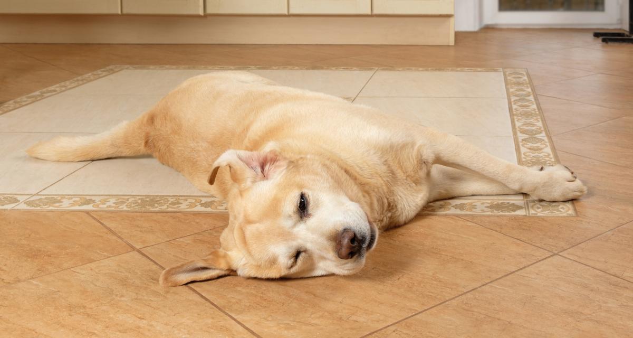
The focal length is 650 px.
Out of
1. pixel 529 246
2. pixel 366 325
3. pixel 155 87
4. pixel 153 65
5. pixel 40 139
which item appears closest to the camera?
pixel 366 325

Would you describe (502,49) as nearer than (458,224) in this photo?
No

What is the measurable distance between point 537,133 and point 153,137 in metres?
1.63

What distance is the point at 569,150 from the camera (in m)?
2.57

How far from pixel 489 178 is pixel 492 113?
1.17 m

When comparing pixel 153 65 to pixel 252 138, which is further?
pixel 153 65

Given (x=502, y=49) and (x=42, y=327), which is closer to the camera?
(x=42, y=327)

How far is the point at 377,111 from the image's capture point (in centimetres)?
210

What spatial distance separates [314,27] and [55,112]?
282 centimetres

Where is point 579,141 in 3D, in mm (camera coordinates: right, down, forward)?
(1090, -112, 2676)

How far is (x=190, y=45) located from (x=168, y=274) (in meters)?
4.58

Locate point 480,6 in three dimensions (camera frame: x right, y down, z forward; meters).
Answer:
(1.58, -1.57, 6.25)

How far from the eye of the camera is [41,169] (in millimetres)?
2691

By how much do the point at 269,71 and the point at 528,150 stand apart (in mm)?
2396

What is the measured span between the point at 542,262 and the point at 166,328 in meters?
0.98

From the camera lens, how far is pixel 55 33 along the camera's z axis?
20.4 ft

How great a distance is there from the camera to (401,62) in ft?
15.7

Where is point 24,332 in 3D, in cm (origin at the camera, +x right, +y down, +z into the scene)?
(-69, 39, 153)

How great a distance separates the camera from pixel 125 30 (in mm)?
6152

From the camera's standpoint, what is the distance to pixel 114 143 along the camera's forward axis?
268cm

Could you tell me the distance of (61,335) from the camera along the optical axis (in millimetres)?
1517

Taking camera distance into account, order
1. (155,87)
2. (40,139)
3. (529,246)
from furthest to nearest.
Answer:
(155,87) > (40,139) > (529,246)

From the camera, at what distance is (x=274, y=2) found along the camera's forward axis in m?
5.62
